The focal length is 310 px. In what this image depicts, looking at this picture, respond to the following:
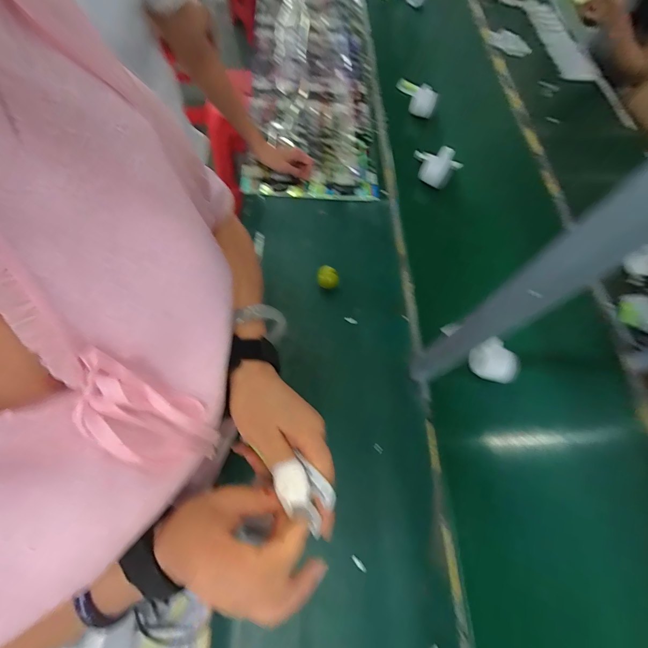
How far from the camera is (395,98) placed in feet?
3.224

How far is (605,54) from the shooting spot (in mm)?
1148

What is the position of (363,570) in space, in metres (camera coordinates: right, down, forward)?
(0.056, 0.348, 0.438)

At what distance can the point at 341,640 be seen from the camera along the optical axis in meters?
0.414

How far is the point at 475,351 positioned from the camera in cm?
56.7

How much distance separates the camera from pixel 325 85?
2.980 feet

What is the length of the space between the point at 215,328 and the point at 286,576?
0.172 metres

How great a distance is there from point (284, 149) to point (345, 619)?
0.873 metres

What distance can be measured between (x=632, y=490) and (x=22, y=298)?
841mm

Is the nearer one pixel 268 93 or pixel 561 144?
pixel 268 93

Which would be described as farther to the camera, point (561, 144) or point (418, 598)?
point (561, 144)

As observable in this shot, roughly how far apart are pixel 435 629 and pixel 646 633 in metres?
0.360

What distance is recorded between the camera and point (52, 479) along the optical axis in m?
0.170

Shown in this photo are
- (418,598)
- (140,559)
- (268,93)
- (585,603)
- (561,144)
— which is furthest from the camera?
(561,144)

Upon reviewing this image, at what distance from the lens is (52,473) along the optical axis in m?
0.170

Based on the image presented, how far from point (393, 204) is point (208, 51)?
1.694ft

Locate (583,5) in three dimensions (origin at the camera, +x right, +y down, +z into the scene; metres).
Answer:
(0.840, -1.031, 1.004)

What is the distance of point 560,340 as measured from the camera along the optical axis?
0.593 metres

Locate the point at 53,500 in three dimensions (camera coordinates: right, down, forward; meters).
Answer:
(-0.148, 0.097, 0.170)

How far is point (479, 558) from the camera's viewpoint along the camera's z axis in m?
0.599

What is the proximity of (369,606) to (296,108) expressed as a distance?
3.518 feet

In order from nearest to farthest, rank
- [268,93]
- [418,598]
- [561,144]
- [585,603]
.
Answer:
1. [418,598]
2. [585,603]
3. [268,93]
4. [561,144]
